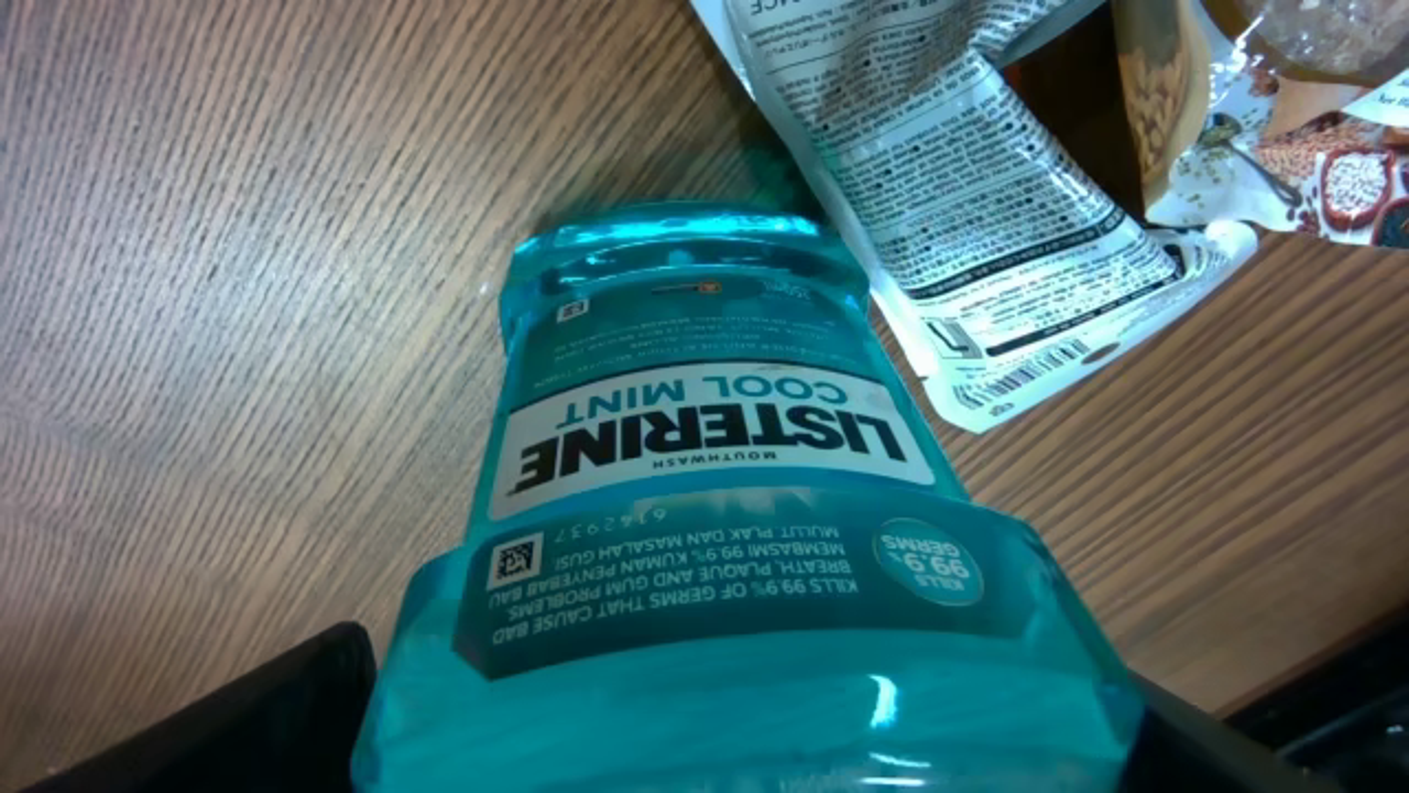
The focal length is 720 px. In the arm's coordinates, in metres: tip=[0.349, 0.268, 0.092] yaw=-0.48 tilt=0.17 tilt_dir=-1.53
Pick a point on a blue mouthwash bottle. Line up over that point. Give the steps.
Blue mouthwash bottle: at (732, 613)
Going straight down, the gripper lands at: (666, 316)
Error right in the image ≈ 0.002 m
Error up in the image ≈ 0.030 m, ignoring height (the point only appears below the landing spot because of the viewpoint)
Image right, in the arm's axes = (cos(yaw), sin(yaw)) = (cos(-0.48), sin(-0.48)) = (0.887, -0.462)
Image up, in the arm's axes = (-sin(yaw), cos(yaw)) = (0.462, 0.887)
Move = error right × image right + error up × image up = 0.002 × (0.887, -0.462) + 0.030 × (0.462, 0.887) = (0.016, 0.026) m
New position = tip + move = (0.349, 0.268) + (0.016, 0.026) = (0.365, 0.294) m
Distance to move = √(0.016² + 0.026²) = 0.031 m
Already lined up (within 0.02 m)? 0.031 ≥ 0.02, so no
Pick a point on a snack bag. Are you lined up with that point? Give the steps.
Snack bag: at (1264, 80)
Going straight down, the gripper lands at: (666, 316)
Error right in the image ≈ 0.109 m
Error up in the image ≈ 0.060 m
Image right, in the arm's axes = (cos(yaw), sin(yaw)) = (cos(-0.48), sin(-0.48)) = (0.887, -0.462)
Image up, in the arm's axes = (-sin(yaw), cos(yaw)) = (0.462, 0.887)
Move = error right × image right + error up × image up = 0.109 × (0.887, -0.462) + 0.060 × (0.462, 0.887) = (0.124, 0.003) m
New position = tip + move = (0.349, 0.268) + (0.124, 0.003) = (0.473, 0.271) m
Distance to move = √(0.124² + 0.003²) = 0.124 m
Lined up (within 0.02 m)? 0.124 ≥ 0.02, so no
